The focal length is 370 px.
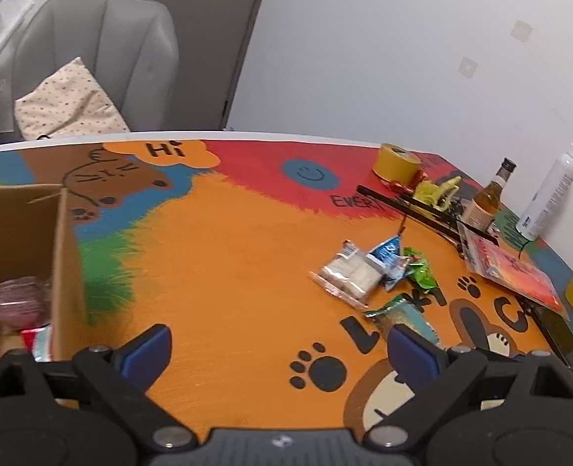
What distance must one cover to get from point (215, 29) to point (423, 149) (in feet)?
4.482

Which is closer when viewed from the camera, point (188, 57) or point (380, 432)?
point (380, 432)

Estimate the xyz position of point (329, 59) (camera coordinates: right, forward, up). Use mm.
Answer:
(173, 1369, 698)

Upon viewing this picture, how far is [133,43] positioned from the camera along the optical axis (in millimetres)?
875

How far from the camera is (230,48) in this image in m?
1.885

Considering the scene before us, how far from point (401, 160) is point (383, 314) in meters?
0.356

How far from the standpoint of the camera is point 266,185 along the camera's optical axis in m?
0.505

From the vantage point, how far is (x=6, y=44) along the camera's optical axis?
1.093m

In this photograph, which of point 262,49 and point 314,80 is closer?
point 314,80

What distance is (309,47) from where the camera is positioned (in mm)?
1459

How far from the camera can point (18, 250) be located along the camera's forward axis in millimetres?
223

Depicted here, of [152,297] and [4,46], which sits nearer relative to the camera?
[152,297]

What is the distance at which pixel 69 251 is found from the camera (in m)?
0.202

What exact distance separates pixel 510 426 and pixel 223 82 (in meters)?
2.195

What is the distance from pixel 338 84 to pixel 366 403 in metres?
1.286

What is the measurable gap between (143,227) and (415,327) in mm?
290

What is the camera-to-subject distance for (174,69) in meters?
0.894

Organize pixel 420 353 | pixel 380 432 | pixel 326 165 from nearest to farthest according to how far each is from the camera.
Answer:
1. pixel 380 432
2. pixel 420 353
3. pixel 326 165

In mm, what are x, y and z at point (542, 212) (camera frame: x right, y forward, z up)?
(550, 655, 47)

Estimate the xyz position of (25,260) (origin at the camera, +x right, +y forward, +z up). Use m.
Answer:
(-0.198, 0.230, -0.019)

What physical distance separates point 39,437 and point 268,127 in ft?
5.970

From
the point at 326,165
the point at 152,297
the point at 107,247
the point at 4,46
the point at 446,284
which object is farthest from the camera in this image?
the point at 4,46

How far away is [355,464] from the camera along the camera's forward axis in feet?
0.171
